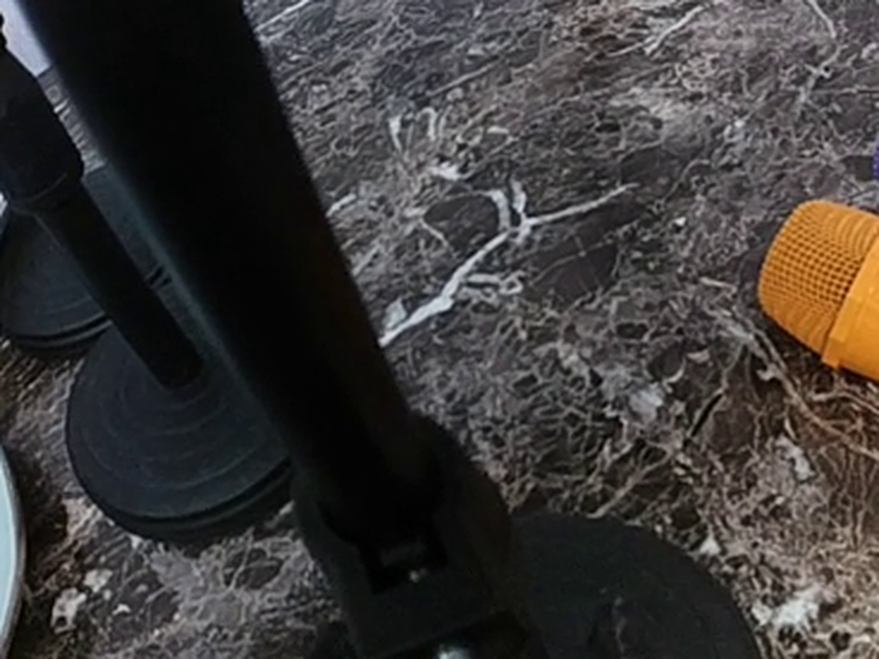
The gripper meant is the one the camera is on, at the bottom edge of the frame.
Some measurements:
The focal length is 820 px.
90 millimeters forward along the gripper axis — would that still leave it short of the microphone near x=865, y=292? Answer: yes
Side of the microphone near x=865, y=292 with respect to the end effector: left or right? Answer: right
